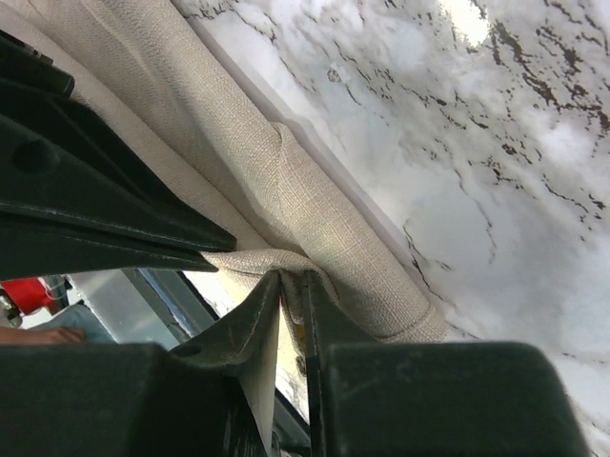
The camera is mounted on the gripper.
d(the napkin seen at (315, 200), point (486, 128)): 5.6 cm
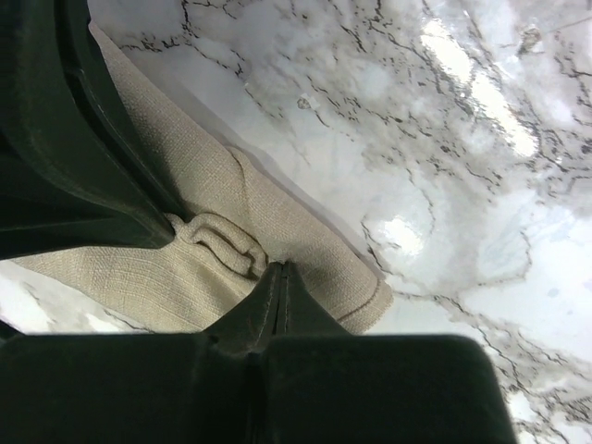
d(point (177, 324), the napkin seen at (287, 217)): 6.5 cm
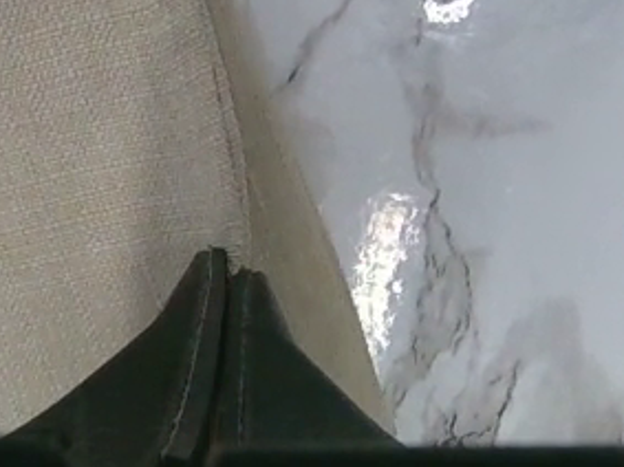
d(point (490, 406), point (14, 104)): 11.5 cm
